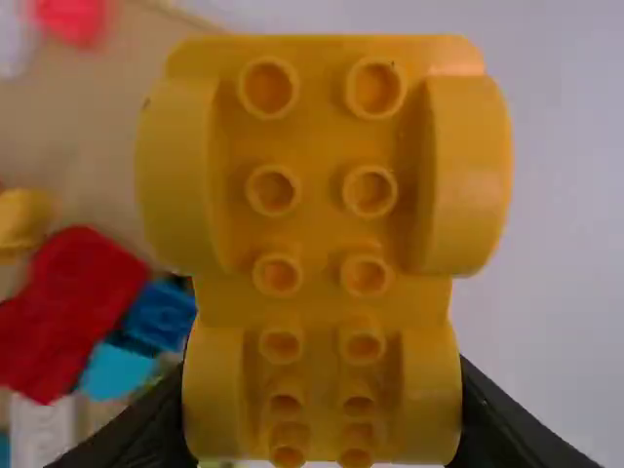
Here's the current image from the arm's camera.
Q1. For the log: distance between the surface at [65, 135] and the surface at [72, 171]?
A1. Roughly 23 mm

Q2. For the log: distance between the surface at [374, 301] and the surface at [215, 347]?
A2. Roughly 33 mm

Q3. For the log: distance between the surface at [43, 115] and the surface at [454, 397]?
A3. Roughly 272 mm

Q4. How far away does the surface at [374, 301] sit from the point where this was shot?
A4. Roughly 75 mm

